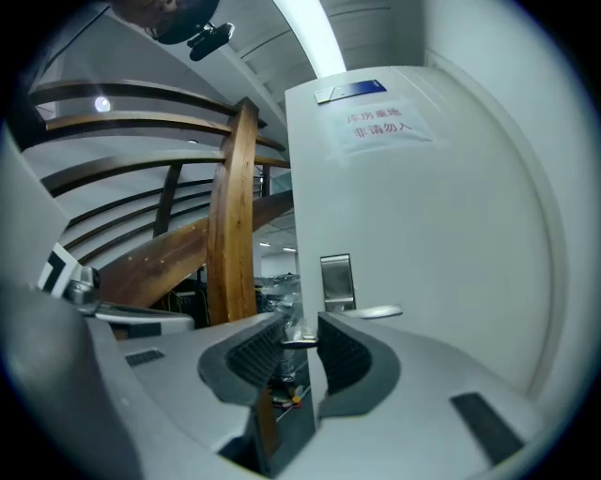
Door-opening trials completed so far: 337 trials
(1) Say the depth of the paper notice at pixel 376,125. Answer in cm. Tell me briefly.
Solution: Somewhere near 33.1 centimetres.
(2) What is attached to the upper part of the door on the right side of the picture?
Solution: A notice with red Chinese writing
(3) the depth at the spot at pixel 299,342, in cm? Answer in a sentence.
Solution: The spot at pixel 299,342 sits about 9.5 centimetres away.
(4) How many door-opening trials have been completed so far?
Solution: 337 trials
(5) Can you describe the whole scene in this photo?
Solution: A gripper with two dark ridged fingers is at the edge of a white door that has a metal handle and a posted notice. To the left is a structure of curved wooden beams, and a bright strip light shines from the ceiling. Through the gap beside the door, part of a cluttered room can be seen.
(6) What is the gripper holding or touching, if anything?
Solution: The gripper's jaws are at the edge of a white door, near its latch.
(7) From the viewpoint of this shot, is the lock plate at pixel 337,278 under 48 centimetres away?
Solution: yes
